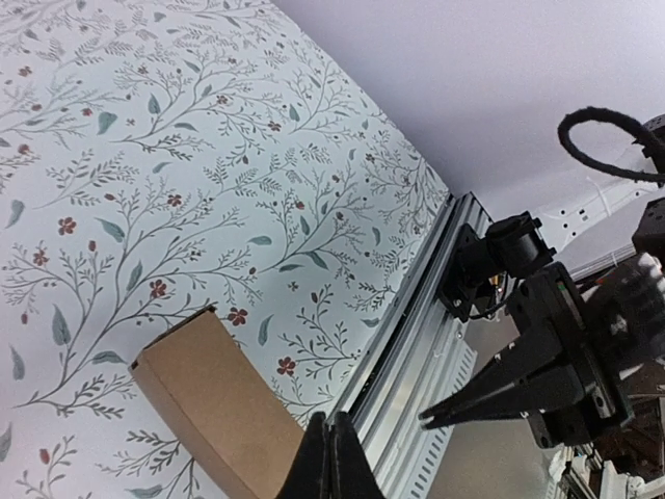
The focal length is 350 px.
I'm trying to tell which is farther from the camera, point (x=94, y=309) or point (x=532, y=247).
point (x=532, y=247)
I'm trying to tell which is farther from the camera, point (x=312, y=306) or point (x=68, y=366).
point (x=312, y=306)
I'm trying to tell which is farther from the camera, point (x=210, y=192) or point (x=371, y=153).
point (x=371, y=153)
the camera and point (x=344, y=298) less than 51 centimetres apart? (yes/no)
yes
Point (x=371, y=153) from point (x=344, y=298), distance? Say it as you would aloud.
twenty-six centimetres
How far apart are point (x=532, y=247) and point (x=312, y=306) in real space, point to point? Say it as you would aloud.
thirty centimetres
